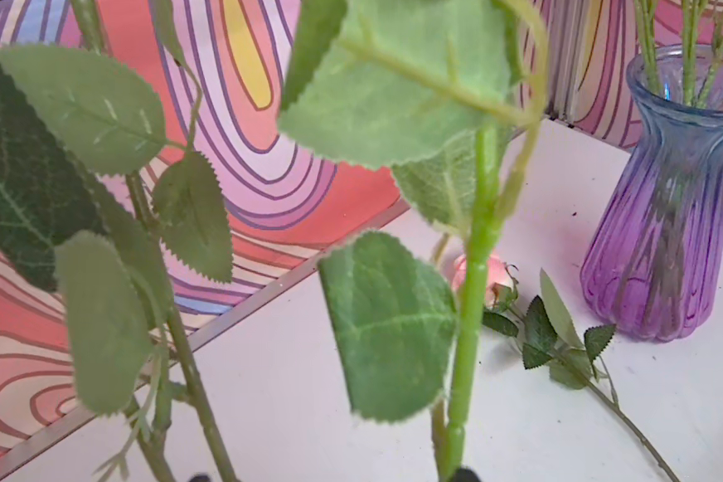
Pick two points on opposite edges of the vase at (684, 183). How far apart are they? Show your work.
True span ≈ 22.1 cm
Edges: (646, 338), (714, 64)
Apparent span = √((714 - 646)² + (338 - 64)²) = 282 px
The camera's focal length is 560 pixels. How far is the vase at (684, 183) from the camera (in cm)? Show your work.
Depth = focal length × true span / apparent span = 560 × 22.1 / 282 = 43.9 cm
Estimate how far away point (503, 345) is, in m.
0.508
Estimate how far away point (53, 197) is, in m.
0.114
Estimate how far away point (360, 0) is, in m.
0.083
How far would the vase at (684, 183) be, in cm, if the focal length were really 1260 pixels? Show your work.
Depth = focal length × true span / apparent span = 1260 × 22.1 / 282 = 98.7 cm
